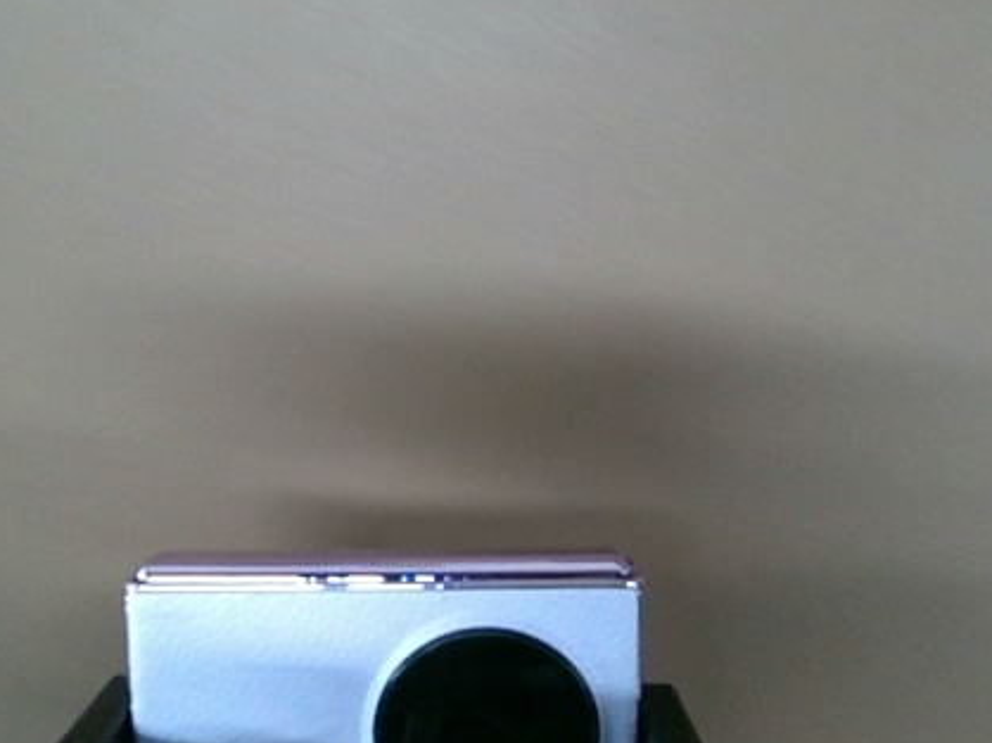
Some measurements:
<question>Estimate depth: the lilac-white phone. (Unit: mm)</question>
<answer>129 millimetres</answer>
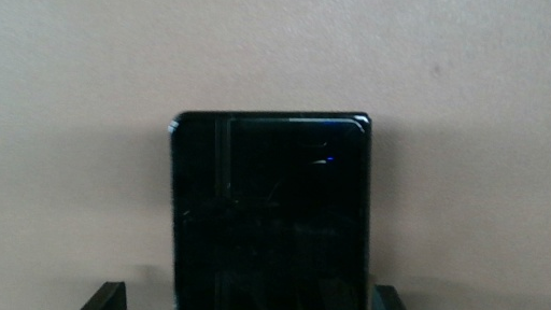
<question>Estimate depth: the long black slab at (271, 240). (Unit: mm)</question>
<answer>145 millimetres</answer>
